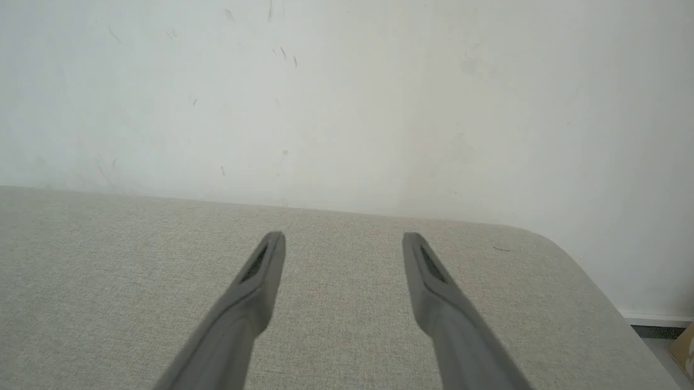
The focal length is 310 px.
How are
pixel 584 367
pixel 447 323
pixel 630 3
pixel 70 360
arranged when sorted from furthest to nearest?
pixel 630 3 > pixel 584 367 > pixel 70 360 > pixel 447 323

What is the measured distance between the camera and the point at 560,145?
0.498 metres

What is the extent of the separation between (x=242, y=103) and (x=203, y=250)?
276 mm

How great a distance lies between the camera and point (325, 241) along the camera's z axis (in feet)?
1.251

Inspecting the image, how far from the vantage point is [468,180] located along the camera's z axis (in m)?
0.546

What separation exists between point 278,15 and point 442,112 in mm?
285

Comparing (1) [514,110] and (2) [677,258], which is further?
(2) [677,258]

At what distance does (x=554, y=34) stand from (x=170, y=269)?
0.566m

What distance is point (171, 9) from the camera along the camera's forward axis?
0.458m

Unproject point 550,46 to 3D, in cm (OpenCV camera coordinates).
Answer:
(28.5, -20.8, 43.1)

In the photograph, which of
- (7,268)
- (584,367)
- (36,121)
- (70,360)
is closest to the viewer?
(70,360)

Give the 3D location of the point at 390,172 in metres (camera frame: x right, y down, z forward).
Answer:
(0.077, -0.040, 0.553)

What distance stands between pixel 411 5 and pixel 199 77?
34.4 centimetres

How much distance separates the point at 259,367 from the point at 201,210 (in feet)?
0.898

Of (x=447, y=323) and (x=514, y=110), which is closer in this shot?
(x=447, y=323)

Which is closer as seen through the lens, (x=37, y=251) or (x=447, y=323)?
(x=447, y=323)

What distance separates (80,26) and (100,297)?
465 mm

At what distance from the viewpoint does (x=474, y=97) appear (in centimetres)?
47.8

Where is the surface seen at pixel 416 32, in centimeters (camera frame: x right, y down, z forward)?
(9.8, -23.1, 44.2)

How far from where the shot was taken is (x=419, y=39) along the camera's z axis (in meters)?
0.447

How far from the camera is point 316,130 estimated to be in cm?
52.8

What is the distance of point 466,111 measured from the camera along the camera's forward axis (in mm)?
488

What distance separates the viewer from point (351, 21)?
44.4cm
